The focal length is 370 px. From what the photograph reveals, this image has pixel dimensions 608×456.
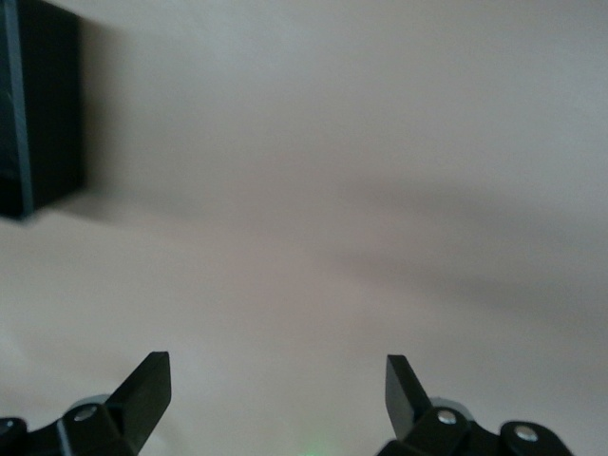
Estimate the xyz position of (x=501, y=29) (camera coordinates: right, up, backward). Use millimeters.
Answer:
(200, 205, -373)

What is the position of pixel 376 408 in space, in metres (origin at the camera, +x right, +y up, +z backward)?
(0.106, -0.270, -0.553)

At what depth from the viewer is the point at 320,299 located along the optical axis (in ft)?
1.654

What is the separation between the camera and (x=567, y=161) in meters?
0.406

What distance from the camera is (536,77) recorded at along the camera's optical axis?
383 mm

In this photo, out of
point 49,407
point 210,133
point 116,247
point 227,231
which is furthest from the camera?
point 49,407

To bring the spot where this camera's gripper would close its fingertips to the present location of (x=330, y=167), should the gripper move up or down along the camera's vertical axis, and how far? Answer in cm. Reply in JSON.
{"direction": "up", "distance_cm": 13.4}

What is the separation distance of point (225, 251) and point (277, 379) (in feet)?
0.722

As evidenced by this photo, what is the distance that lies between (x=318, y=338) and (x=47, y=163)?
408 millimetres

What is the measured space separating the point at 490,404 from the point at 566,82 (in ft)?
1.408

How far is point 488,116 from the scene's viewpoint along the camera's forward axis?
1.316 feet

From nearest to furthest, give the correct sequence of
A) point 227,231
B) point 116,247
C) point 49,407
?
point 227,231, point 116,247, point 49,407

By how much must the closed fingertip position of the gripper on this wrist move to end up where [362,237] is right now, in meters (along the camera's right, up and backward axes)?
(0.082, 0.049, -0.303)

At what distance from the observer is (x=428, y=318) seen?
49.2 cm

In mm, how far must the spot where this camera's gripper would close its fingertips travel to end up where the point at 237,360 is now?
430

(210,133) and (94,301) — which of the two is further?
(94,301)

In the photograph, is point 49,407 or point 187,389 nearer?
point 187,389

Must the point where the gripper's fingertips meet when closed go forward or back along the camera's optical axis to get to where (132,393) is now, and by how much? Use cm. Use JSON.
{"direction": "back", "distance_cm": 4.6}

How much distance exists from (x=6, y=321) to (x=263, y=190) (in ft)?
1.638

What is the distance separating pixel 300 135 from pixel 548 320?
39.4 centimetres

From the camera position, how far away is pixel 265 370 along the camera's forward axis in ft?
1.830

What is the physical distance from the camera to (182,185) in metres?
0.475

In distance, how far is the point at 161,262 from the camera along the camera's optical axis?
1.698 ft

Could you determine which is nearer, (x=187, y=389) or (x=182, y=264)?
(x=182, y=264)

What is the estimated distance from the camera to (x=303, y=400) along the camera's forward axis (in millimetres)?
569

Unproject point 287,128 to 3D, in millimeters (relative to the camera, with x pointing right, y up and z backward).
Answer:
(-22, 119, -434)

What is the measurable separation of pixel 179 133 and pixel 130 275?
0.225 meters
